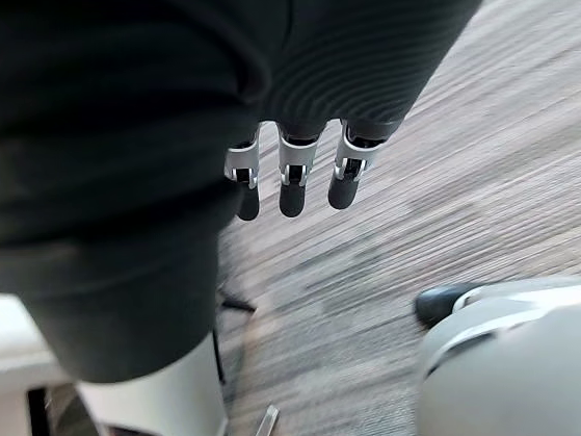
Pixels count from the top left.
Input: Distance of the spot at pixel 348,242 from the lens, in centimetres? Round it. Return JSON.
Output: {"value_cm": 60}
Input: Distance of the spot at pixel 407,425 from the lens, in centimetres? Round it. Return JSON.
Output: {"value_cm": 49}
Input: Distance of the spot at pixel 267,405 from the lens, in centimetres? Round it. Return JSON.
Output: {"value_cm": 58}
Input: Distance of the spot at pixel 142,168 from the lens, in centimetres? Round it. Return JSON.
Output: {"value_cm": 5}
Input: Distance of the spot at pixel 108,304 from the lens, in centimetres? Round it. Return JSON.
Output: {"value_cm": 5}
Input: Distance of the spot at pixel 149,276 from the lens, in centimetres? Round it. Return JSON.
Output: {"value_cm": 6}
